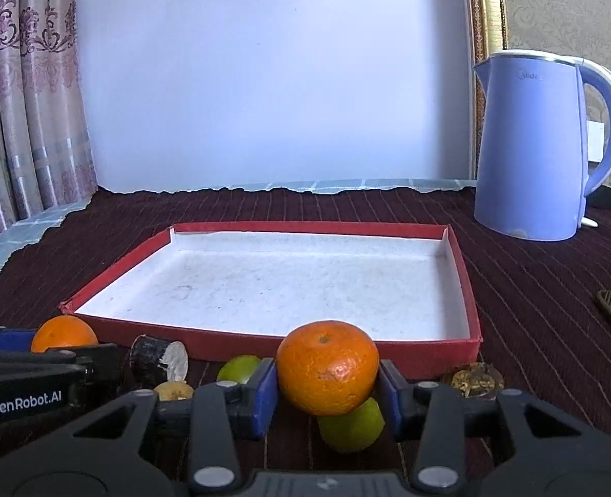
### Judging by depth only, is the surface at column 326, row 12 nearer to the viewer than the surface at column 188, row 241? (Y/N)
N

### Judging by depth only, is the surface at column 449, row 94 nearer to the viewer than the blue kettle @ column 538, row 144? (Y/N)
N

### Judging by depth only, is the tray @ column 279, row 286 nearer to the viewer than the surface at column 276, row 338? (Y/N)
N

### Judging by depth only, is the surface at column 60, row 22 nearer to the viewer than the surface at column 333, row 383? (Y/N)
N

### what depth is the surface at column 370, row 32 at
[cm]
about 80.3 cm

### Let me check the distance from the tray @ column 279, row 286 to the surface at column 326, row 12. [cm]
about 77.6 cm

